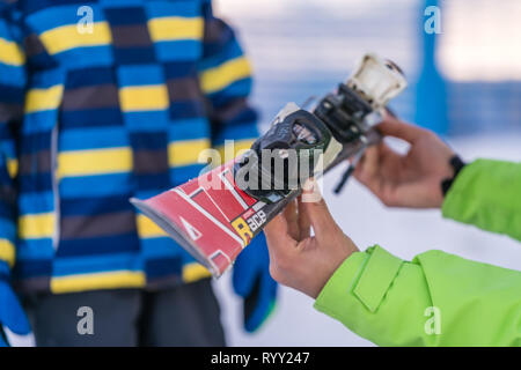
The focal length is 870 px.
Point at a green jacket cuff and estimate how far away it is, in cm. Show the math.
Location: (359, 282)
Edges: (318, 310), (396, 257)
Apparent size = sqrt((396 - 318)^2 + (310 - 257)^2) = 94 px
True size ≈ 11.7 cm
Distance from the camera = focal length * true size / apparent size = 870 * 11.7 / 94 = 108.3 cm
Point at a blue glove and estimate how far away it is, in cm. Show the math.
Location: (255, 282)
Edges: (254, 238), (256, 328)
Apparent size = sqrt((256 - 254)^2 + (328 - 238)^2) = 90 px
True size ≈ 16.1 cm
Distance from the camera = focal length * true size / apparent size = 870 * 16.1 / 90 = 155.6 cm
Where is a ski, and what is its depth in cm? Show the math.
Location: (274, 168)
Edges: (175, 239), (402, 73)
Apparent size = sqrt((402 - 175)^2 + (239 - 73)^2) = 281 px
True size ≈ 32.5 cm
Distance from the camera = focal length * true size / apparent size = 870 * 32.5 / 281 = 100.6 cm
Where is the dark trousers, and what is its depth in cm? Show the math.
Location: (129, 316)
Edges: (31, 318), (219, 316)
Apparent size = sqrt((219 - 31)^2 + (318 - 316)^2) = 188 px
True size ≈ 31.1 cm
Distance from the camera = focal length * true size / apparent size = 870 * 31.1 / 188 = 143.9 cm
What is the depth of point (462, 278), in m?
1.089
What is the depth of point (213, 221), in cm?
98.3
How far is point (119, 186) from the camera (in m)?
1.407
